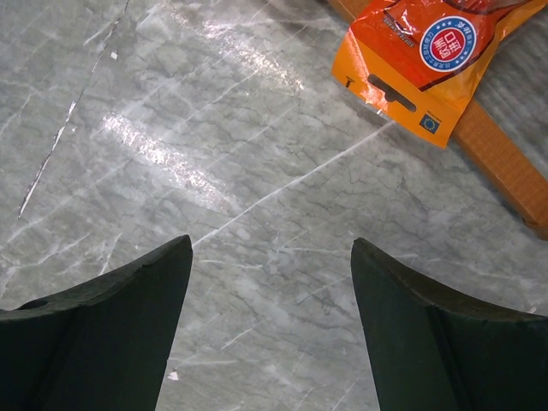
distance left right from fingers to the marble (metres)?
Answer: left: 0.042 m
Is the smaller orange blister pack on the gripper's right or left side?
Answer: right
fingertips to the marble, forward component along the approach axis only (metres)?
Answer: ~0.103 m
